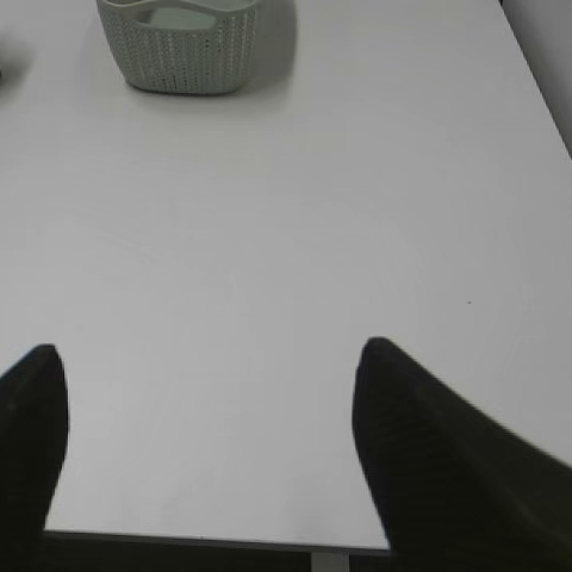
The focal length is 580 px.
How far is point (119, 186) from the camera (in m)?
0.466
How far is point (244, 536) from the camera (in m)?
0.306
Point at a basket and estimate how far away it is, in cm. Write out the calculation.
Pixel: (173, 47)
Edge pixels: (110, 47), (254, 47)
Apparent size = 254 - 110 = 144 px
Physical size ≈ 12.5 cm
Depth = focal length · physical size / apparent size = 580 · 12.5 / 144 = 50.3 cm
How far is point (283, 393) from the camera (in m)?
0.354
